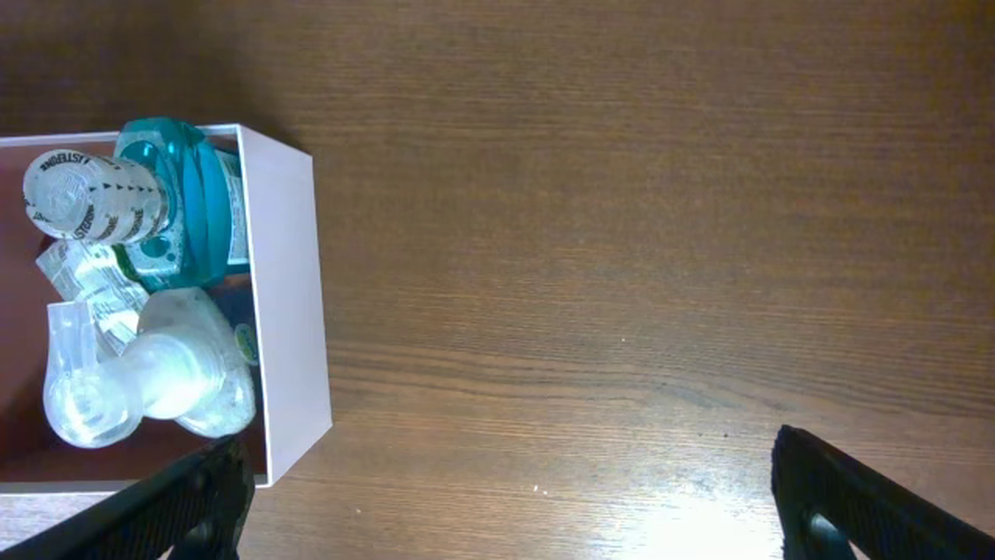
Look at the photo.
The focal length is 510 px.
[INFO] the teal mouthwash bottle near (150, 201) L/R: left
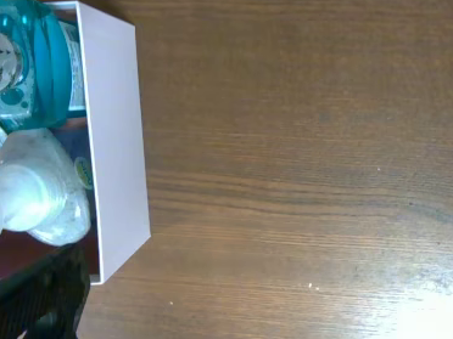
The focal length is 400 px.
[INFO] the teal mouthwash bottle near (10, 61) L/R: left
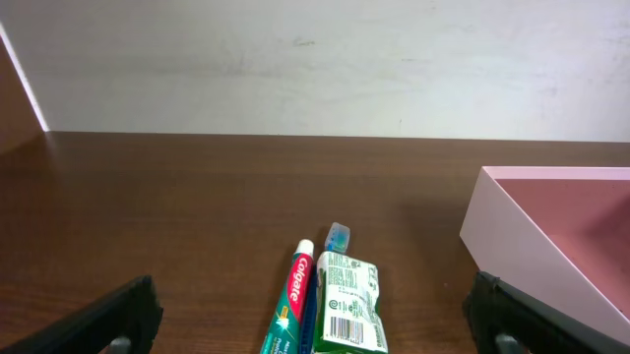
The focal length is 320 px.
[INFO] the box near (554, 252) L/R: right
